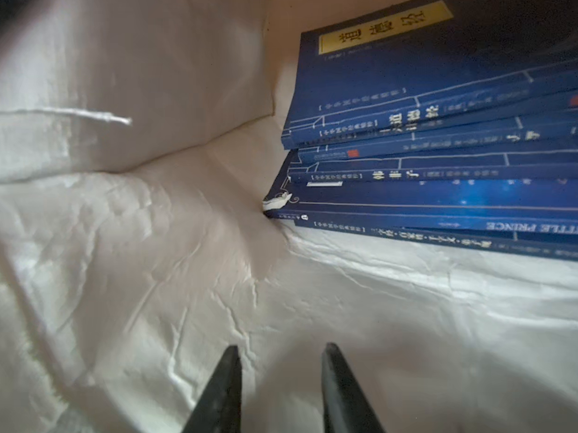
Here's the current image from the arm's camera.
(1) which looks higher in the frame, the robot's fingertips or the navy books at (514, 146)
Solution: the navy books at (514, 146)
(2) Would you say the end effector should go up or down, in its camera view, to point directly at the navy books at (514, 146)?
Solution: up
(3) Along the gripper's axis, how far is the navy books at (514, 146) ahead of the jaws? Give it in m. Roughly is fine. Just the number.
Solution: 0.07
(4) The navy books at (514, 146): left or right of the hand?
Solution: right
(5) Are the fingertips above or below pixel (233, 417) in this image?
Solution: above
